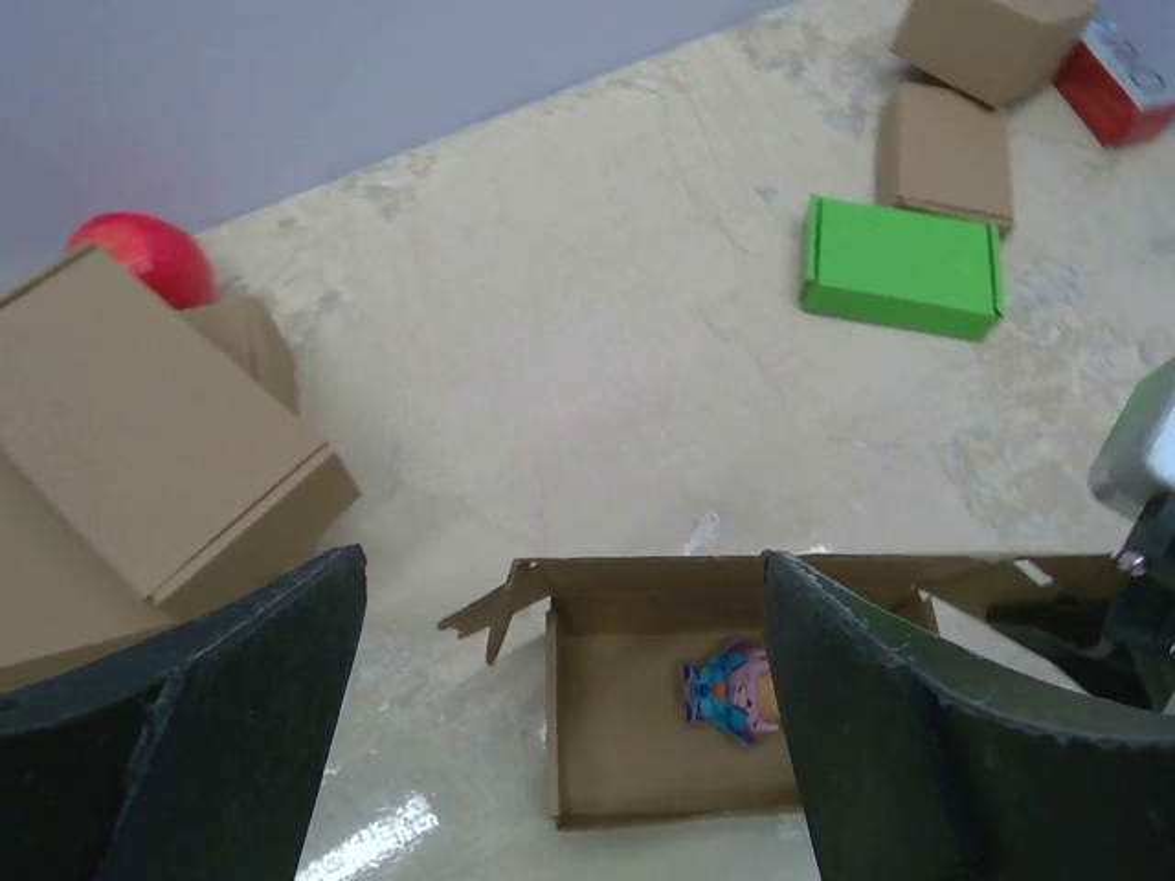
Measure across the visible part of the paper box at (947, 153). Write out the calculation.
Actual size ≈ 9.7 cm
Edge pixels: (878, 138), (1009, 168)
Size in the image = √((1009 - 878)² + (168 - 138)²) = 134 px
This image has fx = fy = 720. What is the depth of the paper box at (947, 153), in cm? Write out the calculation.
Distance from the camera = focal length · actual size / size in the image = 720 · 9.7 / 134 = 52.1 cm
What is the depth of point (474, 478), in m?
0.425
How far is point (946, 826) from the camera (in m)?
0.071
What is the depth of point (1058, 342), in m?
0.484
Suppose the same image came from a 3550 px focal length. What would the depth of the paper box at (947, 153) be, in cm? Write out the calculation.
Distance from the camera = focal length · actual size / size in the image = 3550 · 9.7 / 134 = 257.0 cm
